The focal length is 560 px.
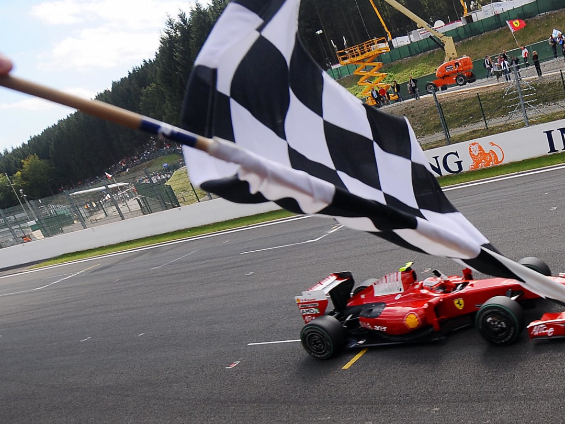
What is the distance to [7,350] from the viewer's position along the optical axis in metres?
12.3

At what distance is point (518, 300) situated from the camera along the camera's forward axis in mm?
6572

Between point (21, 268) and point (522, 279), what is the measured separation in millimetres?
27496

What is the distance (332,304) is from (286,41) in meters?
5.46

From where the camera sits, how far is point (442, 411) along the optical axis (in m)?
5.40

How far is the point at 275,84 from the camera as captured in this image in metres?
3.43

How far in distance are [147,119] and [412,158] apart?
99.0 inches

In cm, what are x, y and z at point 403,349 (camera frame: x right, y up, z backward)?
(147, -168, -690)

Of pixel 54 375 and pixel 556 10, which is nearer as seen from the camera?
pixel 54 375

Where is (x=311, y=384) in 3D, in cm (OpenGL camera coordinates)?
(34, -208, -679)

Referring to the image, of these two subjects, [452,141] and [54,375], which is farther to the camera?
[452,141]

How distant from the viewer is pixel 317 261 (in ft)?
39.2

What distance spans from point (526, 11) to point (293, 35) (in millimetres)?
46013

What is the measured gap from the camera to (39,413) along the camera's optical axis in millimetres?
8241

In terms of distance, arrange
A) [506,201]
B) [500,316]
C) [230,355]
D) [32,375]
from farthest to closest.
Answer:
[506,201] → [32,375] → [230,355] → [500,316]

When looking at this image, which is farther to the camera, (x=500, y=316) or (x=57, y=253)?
(x=57, y=253)

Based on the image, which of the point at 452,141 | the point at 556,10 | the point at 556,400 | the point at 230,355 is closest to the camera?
the point at 556,400

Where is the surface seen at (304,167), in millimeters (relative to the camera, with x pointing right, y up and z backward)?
(130, 270, -3403)

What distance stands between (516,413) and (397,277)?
8.29 feet

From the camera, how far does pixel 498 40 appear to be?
43377 mm

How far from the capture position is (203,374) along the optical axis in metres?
7.99

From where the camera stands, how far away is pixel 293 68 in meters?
3.54

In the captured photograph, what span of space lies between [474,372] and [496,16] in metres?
44.8
